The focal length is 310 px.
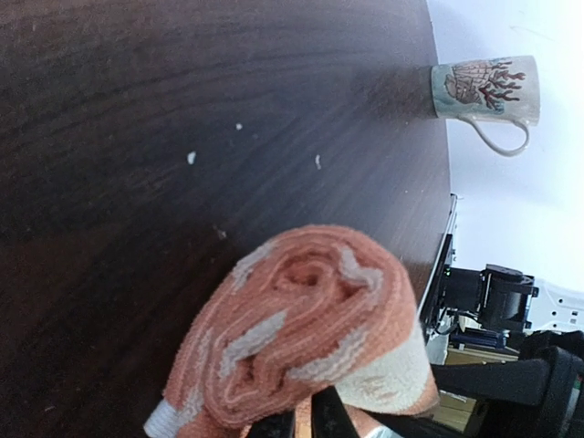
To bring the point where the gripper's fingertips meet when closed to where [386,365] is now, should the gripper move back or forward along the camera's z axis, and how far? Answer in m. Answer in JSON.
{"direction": "back", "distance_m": 0.018}

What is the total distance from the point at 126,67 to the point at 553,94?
1.883 feet

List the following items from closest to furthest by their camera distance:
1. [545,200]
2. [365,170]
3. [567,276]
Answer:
[365,170], [545,200], [567,276]

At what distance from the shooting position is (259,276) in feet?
0.269

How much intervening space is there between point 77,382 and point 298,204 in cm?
10.1

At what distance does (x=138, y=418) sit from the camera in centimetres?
6.9

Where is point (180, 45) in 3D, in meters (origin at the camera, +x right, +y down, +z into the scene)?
(-0.034, -0.052, 0.072)

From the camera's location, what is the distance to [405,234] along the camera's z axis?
0.869 ft

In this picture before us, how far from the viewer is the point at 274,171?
0.112 m

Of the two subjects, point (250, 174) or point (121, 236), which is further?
point (250, 174)

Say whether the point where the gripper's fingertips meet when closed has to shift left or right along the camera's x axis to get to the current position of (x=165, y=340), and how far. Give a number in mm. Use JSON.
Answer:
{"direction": "left", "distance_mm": 40}

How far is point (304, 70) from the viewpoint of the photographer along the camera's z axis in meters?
0.120

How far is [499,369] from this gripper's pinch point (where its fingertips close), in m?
0.082

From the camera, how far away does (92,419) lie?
58mm

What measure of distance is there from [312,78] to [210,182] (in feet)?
0.238

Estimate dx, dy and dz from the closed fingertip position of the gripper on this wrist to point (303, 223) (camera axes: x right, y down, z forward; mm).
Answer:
(0, -55, 37)

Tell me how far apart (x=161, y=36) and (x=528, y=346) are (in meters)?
0.218

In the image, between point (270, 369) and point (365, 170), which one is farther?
point (365, 170)

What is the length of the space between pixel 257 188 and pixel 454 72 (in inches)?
13.54

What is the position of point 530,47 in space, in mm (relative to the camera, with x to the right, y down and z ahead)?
(366, -286, 334)

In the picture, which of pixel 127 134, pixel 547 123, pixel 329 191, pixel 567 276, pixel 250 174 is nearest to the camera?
pixel 127 134

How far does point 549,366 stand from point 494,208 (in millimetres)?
526

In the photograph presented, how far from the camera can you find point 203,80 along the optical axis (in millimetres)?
81

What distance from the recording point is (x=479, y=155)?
48.5cm

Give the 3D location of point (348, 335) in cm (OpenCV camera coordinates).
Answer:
(1.1, 2.5, 6.8)

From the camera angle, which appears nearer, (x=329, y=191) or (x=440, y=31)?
(x=329, y=191)

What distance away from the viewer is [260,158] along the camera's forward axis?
105mm
